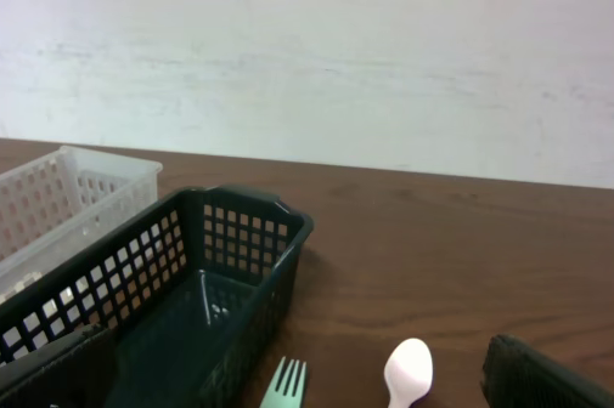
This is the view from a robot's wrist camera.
**Is the fork less than 4.2 inches from the gripper's fingertips? True or false?**
False

